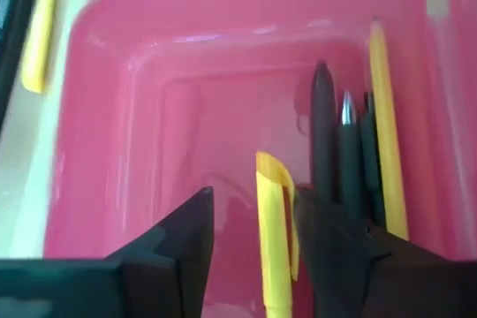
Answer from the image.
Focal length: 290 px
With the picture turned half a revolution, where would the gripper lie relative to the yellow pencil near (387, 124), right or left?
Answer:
right
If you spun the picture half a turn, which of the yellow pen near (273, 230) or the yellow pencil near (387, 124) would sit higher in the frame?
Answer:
the yellow pen
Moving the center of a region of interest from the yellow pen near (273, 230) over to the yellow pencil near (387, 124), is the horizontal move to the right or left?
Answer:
right
